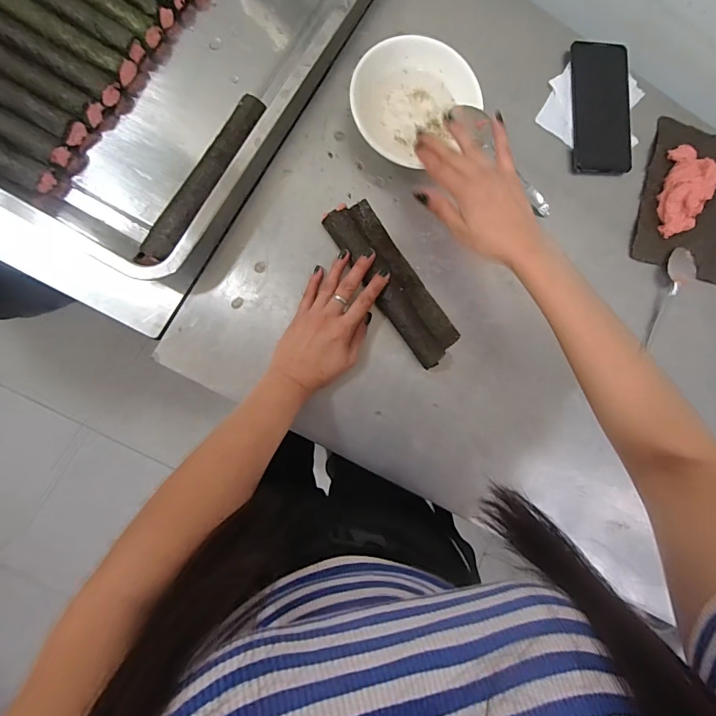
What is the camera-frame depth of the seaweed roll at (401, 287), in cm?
47.0
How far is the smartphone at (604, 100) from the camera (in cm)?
52.7
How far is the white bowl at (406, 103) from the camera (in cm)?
46.8
